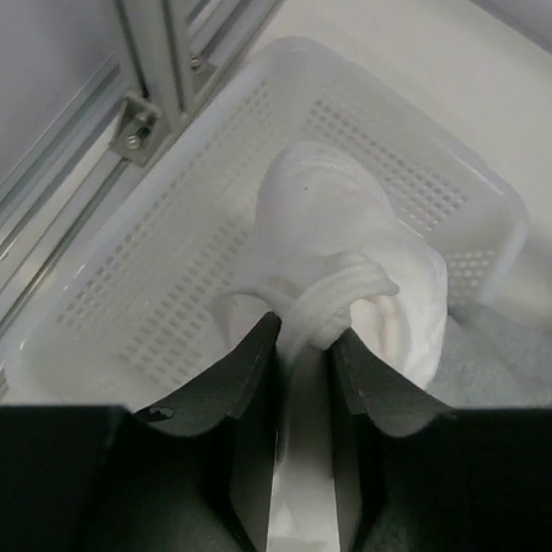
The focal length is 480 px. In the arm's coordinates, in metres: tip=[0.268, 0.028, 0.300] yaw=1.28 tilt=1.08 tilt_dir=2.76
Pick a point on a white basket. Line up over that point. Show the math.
White basket: at (117, 337)
Spot straight below the gripper: (302, 320)
Error right in the image ~ -0.117 m
Error up in the image ~ 0.006 m (measured parallel to the ground, though from here the point appears below the landing spot)
Image right, in the arm's axes = (cos(yaw), sin(yaw)) = (cos(1.28), sin(1.28)) = (0.287, 0.958)
Image up, in the arm's axes = (-sin(yaw), cos(yaw)) = (-0.958, 0.287)
Move = error right * image right + error up * image up = -0.117 * (0.287, 0.958) + 0.006 * (-0.958, 0.287) = (-0.039, -0.110) m
New position = tip + move = (0.268, 0.028) + (-0.039, -0.110) = (0.229, -0.082) m
Length of the move = sqrt((-0.039)**2 + (-0.110)**2) = 0.117 m
Already lined up (within 0.02 m)? 0.117 >= 0.02, so no
